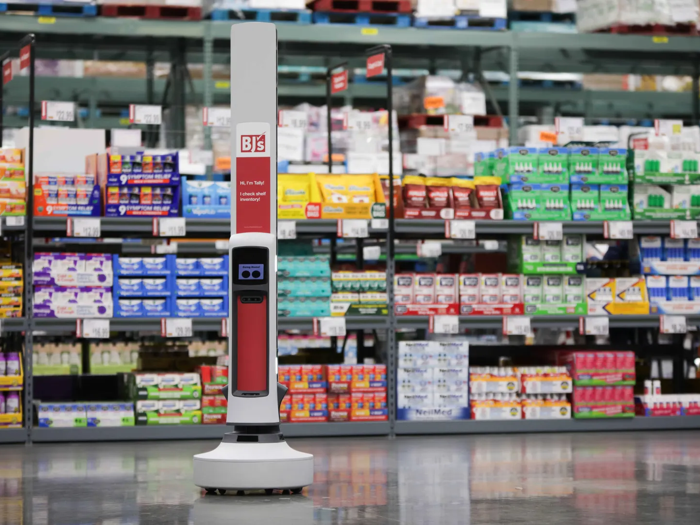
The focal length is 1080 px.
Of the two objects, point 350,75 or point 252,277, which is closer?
point 252,277

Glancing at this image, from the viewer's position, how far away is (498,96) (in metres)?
13.2

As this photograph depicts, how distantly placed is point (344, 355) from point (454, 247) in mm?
1445

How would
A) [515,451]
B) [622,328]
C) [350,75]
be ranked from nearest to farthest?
[515,451]
[622,328]
[350,75]

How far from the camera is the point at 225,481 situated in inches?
211

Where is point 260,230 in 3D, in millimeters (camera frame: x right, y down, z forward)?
(-460, -163, 5544)

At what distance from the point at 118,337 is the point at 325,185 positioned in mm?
4050

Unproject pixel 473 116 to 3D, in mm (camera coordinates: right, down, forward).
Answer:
(1429, -1691, 12520)

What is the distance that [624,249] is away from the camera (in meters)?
9.34

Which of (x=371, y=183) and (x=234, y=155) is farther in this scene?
(x=371, y=183)

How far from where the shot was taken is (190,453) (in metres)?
7.38

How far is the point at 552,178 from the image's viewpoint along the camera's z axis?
8.73 m

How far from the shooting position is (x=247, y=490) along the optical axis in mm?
5564

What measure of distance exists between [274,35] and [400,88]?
23.7ft

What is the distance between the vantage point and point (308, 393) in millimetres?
8337

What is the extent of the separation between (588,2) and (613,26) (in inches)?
17.0

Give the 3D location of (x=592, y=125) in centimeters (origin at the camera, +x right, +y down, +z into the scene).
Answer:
(291, -165, 1304)

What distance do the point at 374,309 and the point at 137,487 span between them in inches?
124

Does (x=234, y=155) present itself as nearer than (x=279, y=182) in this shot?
Yes

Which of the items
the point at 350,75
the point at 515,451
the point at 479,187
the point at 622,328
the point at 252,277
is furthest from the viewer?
the point at 350,75

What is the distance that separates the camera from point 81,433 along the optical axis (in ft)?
26.5

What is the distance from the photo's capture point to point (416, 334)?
10413mm

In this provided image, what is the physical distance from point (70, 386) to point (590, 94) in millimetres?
7839
